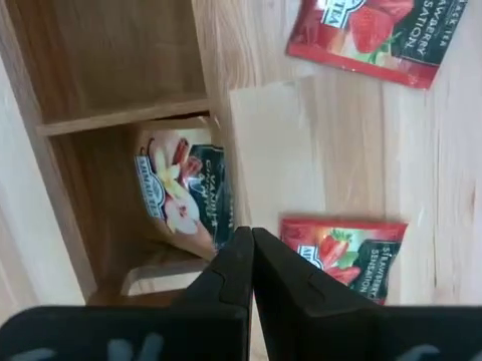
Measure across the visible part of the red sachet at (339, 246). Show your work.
Actual span: about 7.3 cm
Edges: (280, 229), (392, 262)
Apparent span = sqrt((392 - 280)^2 + (262 - 229)^2) = 117 px
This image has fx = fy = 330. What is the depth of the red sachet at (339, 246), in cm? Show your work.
Distance = focal length * actual span / apparent span = 330 * 7.3 / 117 = 20.6 cm
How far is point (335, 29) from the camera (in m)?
0.15
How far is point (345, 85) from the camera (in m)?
0.17
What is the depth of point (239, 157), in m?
0.18
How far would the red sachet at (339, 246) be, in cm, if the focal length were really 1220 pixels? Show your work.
Distance = focal length * actual span / apparent span = 1220 * 7.3 / 117 = 76.1 cm
